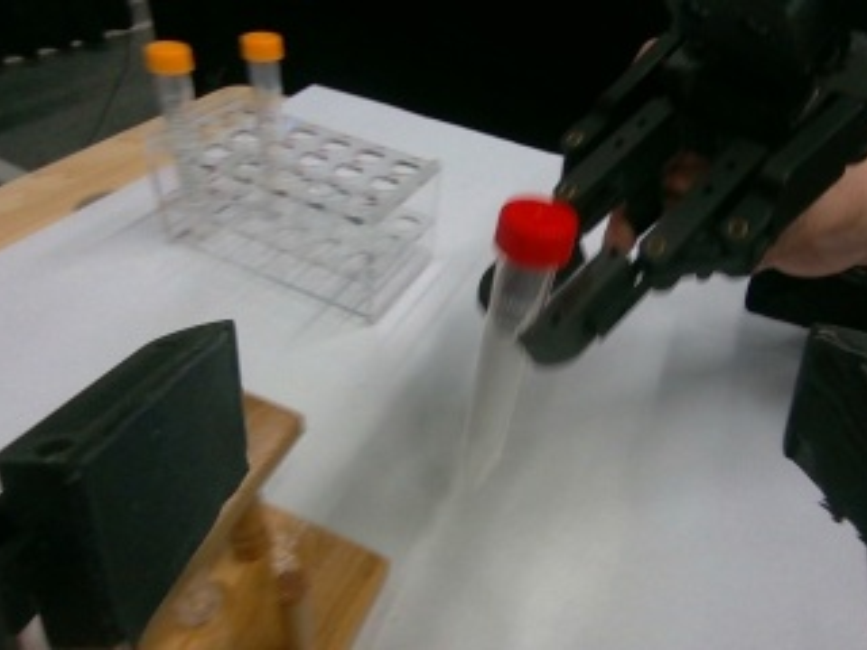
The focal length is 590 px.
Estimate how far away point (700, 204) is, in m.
0.17
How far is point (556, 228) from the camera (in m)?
0.16
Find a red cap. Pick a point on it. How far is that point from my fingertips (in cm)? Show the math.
Where the fingertips would meet: at (510, 364), depth ≈ 11.4 cm
Red cap: at (537, 226), depth ≈ 15.5 cm
Forward = object depth − fingertip depth = 15.5 − 11.4 = 4.1 cm
Right of the fingertips ≈ 1.1 cm
Down from the fingertips ≈ -3.4 cm
Straight-line distance = √(forward² + right² + down²) = √(4.1² + 1.1² + (-3.4)²) = 5.4 cm
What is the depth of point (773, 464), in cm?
30.4
